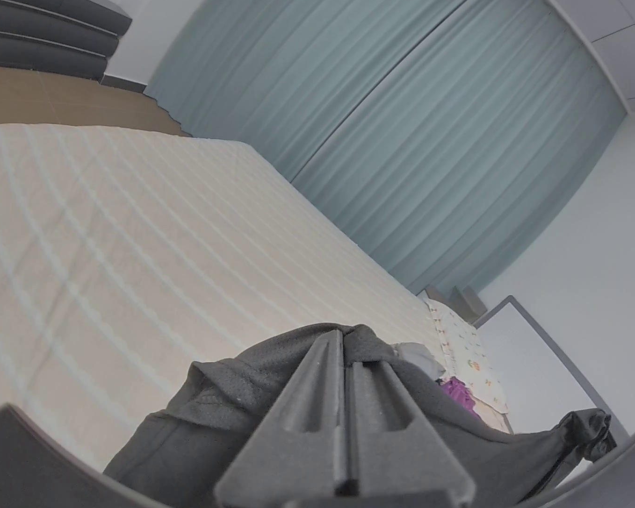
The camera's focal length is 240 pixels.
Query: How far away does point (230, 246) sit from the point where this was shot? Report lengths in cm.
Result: approximately 64.4 cm
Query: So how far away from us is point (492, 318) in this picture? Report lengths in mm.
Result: approximately 1414 mm
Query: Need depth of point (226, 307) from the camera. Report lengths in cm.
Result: approximately 50.1 cm
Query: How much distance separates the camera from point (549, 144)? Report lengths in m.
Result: approximately 1.186 m
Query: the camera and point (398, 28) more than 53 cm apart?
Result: yes
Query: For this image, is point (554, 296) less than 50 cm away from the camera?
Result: no
